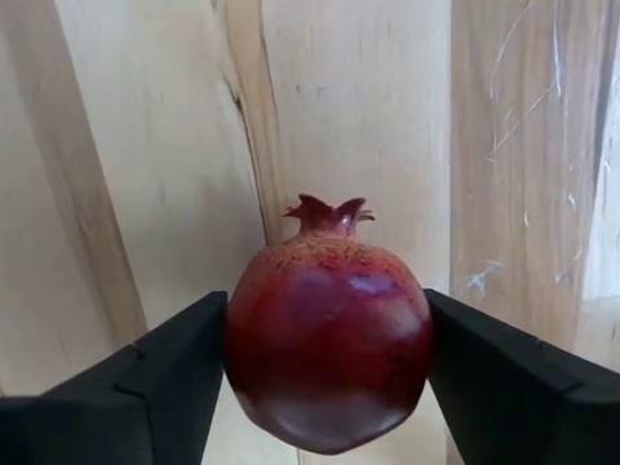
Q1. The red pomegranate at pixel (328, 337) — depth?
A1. approx. 77 millimetres

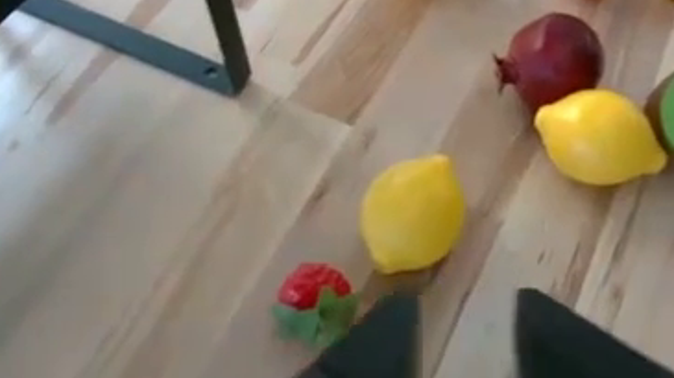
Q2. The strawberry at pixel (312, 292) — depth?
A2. approx. 233 millimetres

